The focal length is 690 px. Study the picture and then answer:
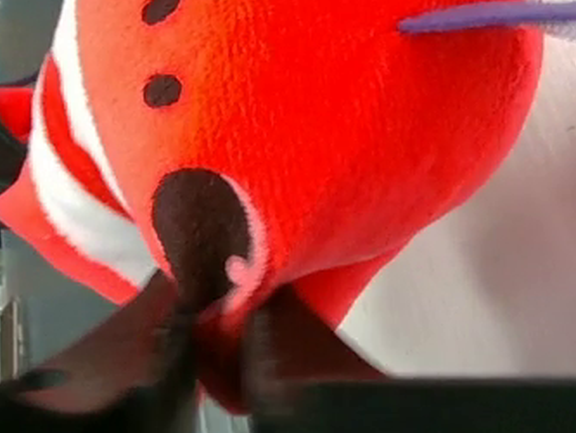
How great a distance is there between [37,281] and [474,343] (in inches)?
22.57

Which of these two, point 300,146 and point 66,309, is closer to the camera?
point 300,146

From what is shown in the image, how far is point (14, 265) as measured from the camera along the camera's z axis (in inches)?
31.40

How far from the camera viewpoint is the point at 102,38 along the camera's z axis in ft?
0.369

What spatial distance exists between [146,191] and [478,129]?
5.5 cm

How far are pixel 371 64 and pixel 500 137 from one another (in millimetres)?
28

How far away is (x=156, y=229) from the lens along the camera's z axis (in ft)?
0.348

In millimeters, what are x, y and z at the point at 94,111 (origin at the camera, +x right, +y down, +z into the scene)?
(-33, -18, 113)

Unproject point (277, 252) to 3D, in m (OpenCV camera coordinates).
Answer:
(-0.002, 0.005, 0.103)

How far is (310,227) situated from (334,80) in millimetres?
23

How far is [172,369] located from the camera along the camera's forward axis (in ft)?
0.266

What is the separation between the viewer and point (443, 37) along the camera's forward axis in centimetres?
10.9

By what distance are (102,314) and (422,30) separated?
1.579 ft

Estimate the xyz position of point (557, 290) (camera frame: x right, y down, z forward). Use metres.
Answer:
(0.083, 0.022, 0.218)

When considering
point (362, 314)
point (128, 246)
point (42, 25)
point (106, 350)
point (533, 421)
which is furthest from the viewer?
point (42, 25)

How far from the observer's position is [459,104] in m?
0.112

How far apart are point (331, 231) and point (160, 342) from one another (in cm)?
3.3

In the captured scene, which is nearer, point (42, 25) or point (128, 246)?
point (128, 246)

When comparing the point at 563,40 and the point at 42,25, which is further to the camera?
the point at 42,25

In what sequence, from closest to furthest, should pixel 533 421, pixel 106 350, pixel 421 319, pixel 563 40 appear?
pixel 533 421, pixel 106 350, pixel 563 40, pixel 421 319

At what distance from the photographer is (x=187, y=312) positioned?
0.101 metres

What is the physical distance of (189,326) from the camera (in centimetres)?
9.7

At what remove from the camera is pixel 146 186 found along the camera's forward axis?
0.349ft
